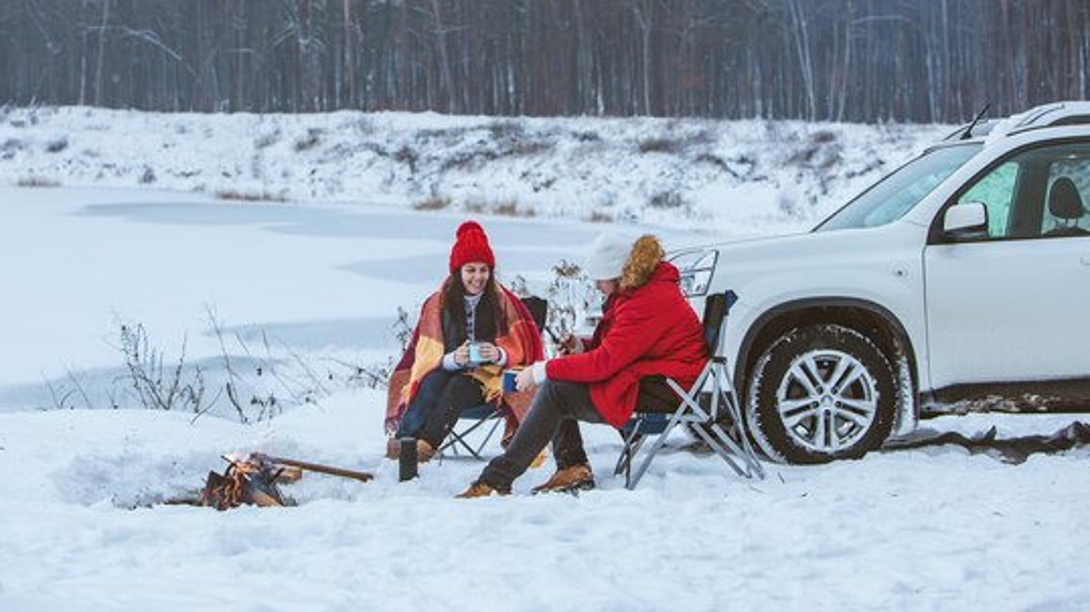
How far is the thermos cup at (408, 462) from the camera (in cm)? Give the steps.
Opposite edges: (408, 437), (408, 481)
Real size: about 22.5 cm
Size in pixels = 481 - 437 = 44 px
Focal length: about 1250 px
Distance from the camera = focal length * real size / size in pixels = 1250 * 22.5 / 44 = 639.2 cm
